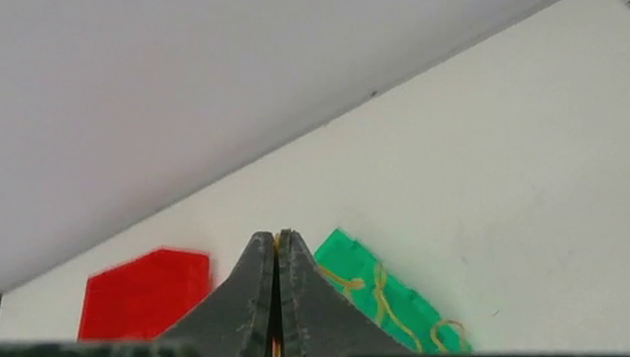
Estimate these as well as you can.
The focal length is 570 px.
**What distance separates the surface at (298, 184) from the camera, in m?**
The camera is 0.808 meters from the surface at (298, 184).

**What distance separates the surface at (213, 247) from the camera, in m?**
The camera is 0.823 meters from the surface at (213, 247).

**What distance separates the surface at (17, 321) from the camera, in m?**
The camera is 0.947 meters from the surface at (17, 321).

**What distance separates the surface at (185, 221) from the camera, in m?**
The camera is 0.879 meters from the surface at (185, 221).

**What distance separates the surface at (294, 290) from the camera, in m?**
The camera is 0.100 meters from the surface at (294, 290).

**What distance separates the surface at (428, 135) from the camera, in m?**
The camera is 0.748 meters from the surface at (428, 135).

